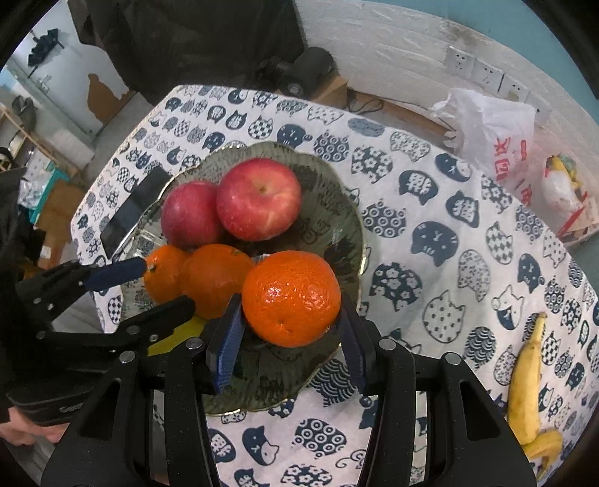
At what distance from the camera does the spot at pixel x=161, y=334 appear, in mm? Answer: It's 109mm away.
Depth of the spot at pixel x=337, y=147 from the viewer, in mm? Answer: Depth: 223mm.
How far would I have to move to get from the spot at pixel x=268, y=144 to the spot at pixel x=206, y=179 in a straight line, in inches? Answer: approx 3.3in
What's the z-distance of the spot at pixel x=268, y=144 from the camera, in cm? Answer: 20.7cm.
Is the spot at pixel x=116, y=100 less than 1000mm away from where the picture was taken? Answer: no
